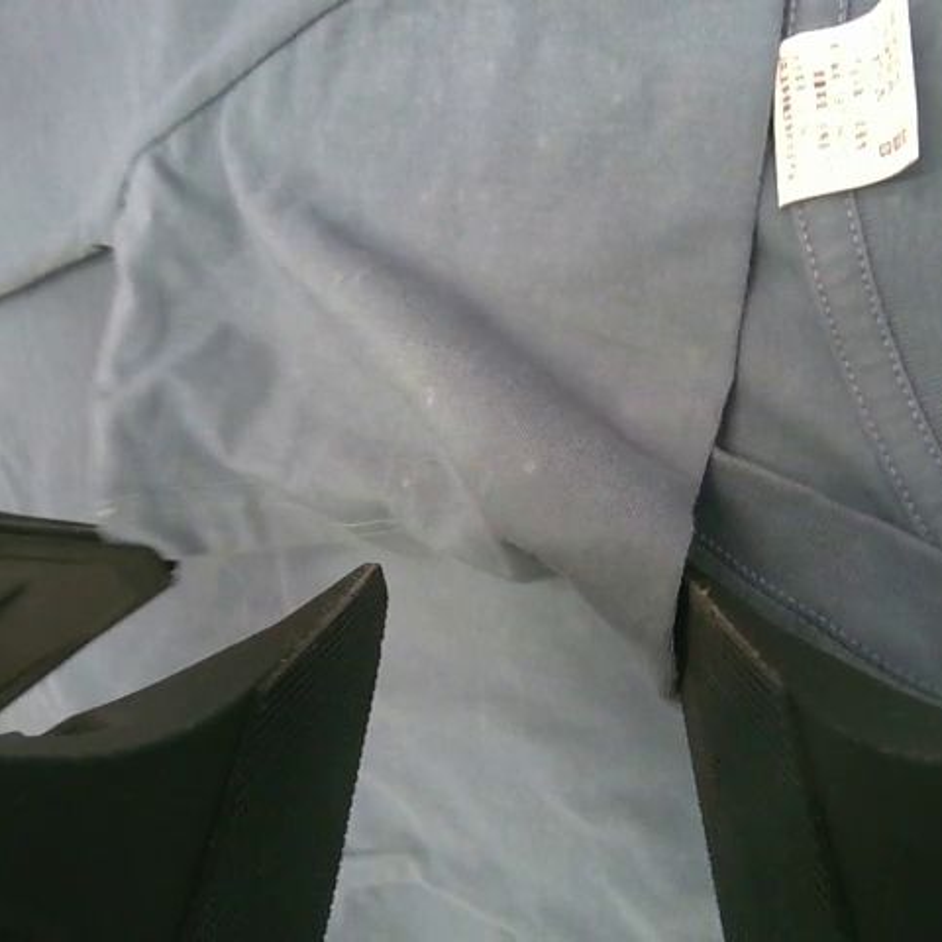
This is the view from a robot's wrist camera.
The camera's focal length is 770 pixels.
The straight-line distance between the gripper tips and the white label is 10 centimetres.
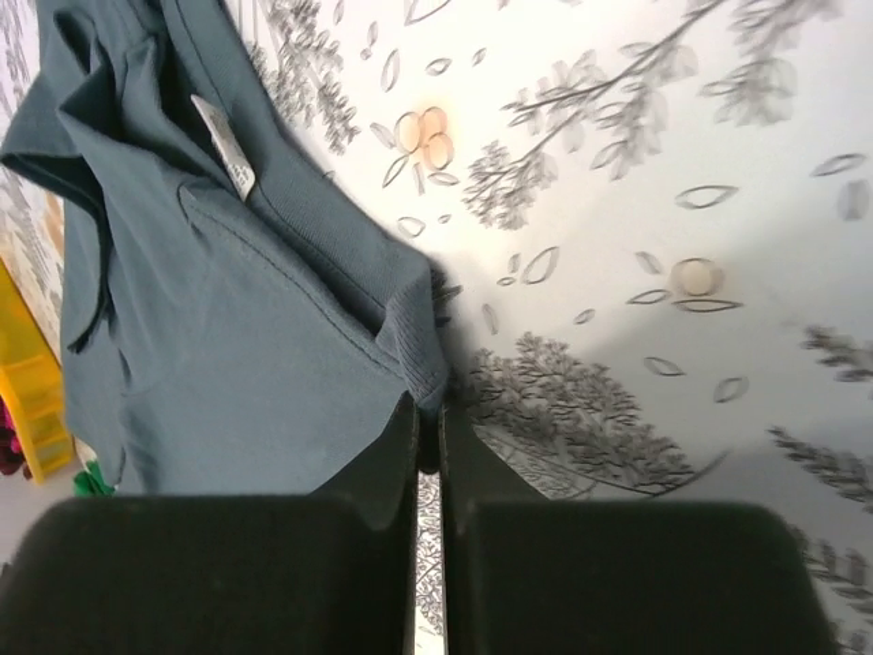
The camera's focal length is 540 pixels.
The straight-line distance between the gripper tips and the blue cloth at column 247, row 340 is 10 centimetres.
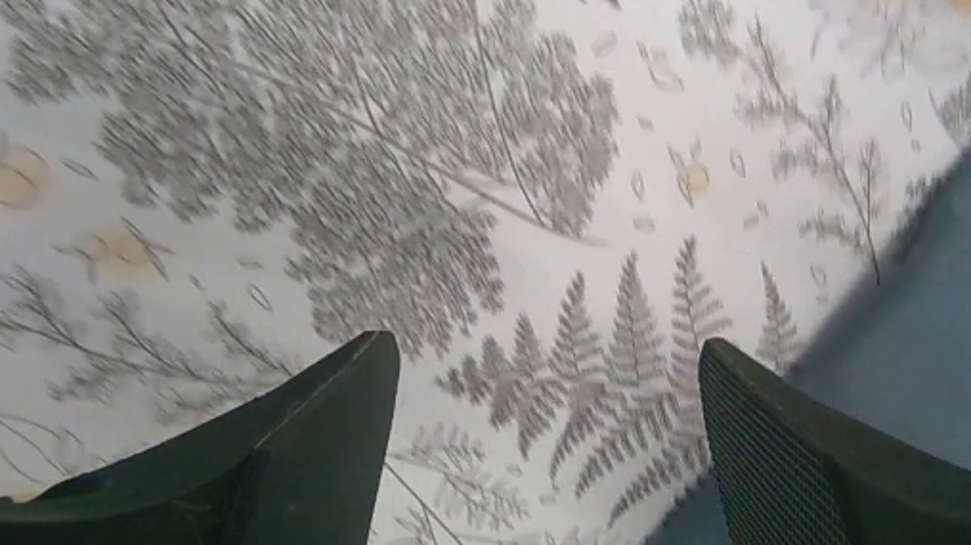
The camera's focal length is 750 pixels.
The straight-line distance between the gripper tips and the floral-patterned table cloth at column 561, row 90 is 9 centimetres.
